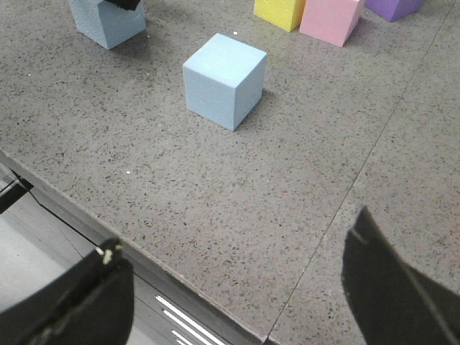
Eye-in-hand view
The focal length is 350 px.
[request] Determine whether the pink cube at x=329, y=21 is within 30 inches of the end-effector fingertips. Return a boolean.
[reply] True
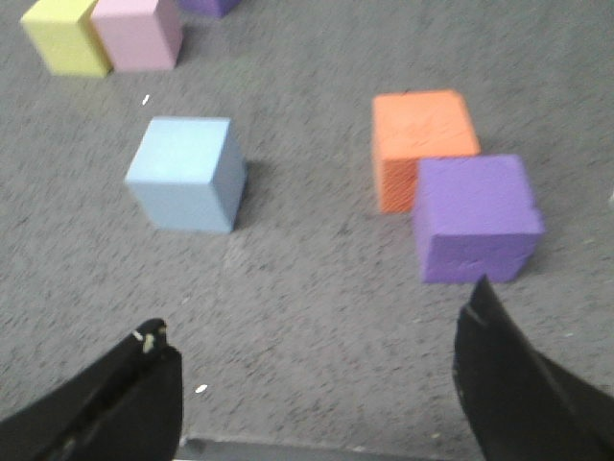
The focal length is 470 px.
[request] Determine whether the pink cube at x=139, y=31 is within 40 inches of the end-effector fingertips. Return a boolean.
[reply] True
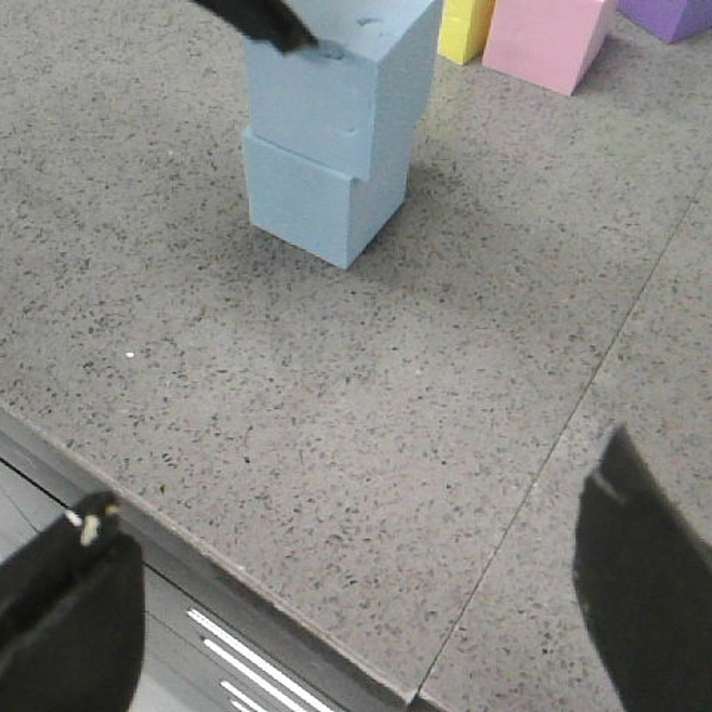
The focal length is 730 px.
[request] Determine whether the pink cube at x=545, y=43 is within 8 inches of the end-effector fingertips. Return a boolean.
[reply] False
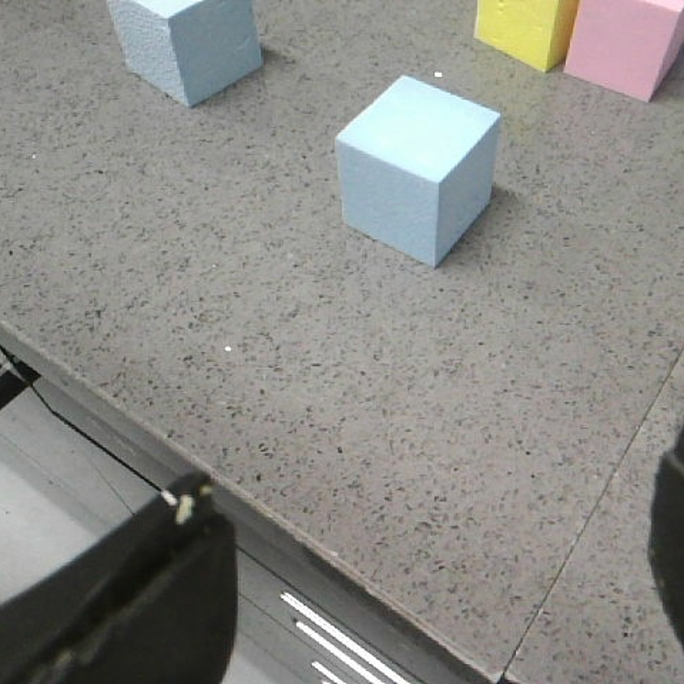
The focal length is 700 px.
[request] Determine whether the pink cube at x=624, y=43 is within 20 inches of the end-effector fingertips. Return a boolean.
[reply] True
